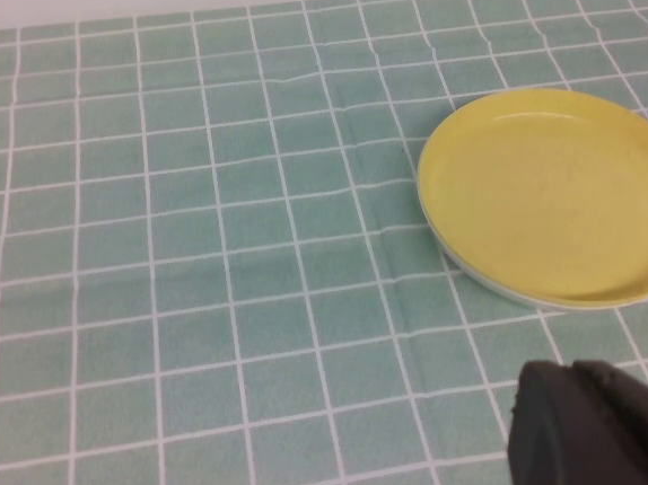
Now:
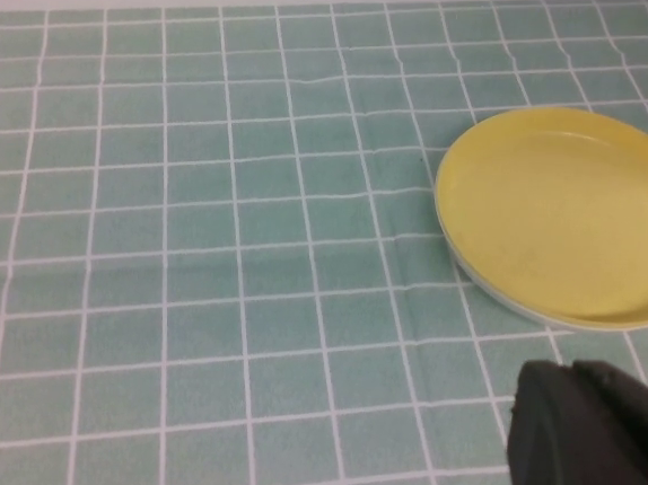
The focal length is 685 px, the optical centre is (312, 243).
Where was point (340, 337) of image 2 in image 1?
[332, 335]
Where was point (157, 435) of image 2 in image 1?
[155, 447]
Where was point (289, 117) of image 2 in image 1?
[268, 118]
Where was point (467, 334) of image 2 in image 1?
[459, 322]
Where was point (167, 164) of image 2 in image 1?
[148, 173]
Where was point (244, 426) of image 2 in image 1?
[241, 432]
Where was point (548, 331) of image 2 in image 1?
[538, 313]
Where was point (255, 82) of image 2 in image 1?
[232, 85]
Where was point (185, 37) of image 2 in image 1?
[159, 45]
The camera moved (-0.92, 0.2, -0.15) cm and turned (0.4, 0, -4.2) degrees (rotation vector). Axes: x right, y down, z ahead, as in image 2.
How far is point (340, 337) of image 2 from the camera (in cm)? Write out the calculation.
Match in image 1: (332, 335)
Lens distortion: small
Without the rotation = (332, 335) rotated by (-0.4, 0, 4.2) degrees = (325, 341)
Shift in x = 325 − 340 = -15 px
Pixels from centre = 325 − 312 = 13 px
Depth = (focal length × move right − pixels from centre × move ahead) / shift = (685 × (-0.92) − 13 × (-0.15)) / (-15) = (-630.2 − (-1.95)) / (-15) = -628.25 / (-15) = 41.9 cm
